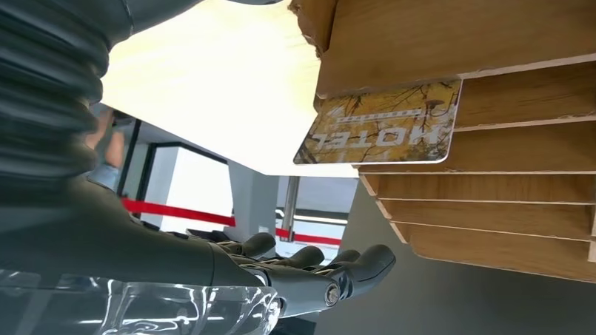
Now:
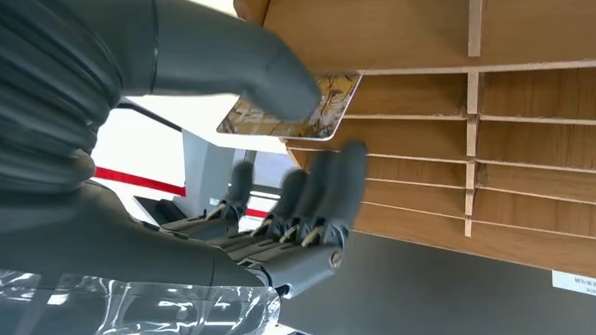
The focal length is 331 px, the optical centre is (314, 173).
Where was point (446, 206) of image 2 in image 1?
[563, 227]
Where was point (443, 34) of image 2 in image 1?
[577, 13]
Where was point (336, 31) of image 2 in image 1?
[422, 32]
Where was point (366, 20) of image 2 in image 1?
[460, 14]
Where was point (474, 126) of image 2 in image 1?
out of view
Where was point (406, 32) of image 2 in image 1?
[519, 19]
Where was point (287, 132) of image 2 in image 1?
[384, 156]
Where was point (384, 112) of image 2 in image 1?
[490, 121]
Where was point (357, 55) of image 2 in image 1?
[456, 56]
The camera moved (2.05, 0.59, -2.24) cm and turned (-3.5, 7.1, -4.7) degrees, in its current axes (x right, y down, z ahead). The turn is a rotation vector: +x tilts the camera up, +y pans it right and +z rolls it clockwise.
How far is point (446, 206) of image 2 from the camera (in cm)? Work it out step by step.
In image 1: (563, 227)
Lens distortion: small
With the camera's turn undone = (563, 227) rotated by (3.5, -7.1, 4.7) degrees = (498, 220)
Disparity in x = 498 - 446 = 52 px
Pixels from centre = 498 - 314 = 184 px
Depth = (focal length * move right - pixels from centre * move ahead) / disparity = (331 * 2.05 - 184 * (-2.24)) / 52 = (678.55 - (-412.16)) / 52 = 1090.71 / 52 = 21.0 cm
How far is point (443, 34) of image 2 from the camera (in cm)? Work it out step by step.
In image 1: (577, 13)
Lens distortion: small
With the camera's turn undone = (577, 13) rotated by (3.5, -7.1, 4.7) degrees = (534, 22)
Disparity in x = 534 - 443 = 91 px
Pixels from centre = 534 - 314 = 220 px
Depth = (focal length * move right - pixels from centre * move ahead) / disparity = (331 * 2.05 - 220 * (-2.24)) / 91 = (678.55 - (-492.8)) / 91 = 1171.35 / 91 = 12.9 cm
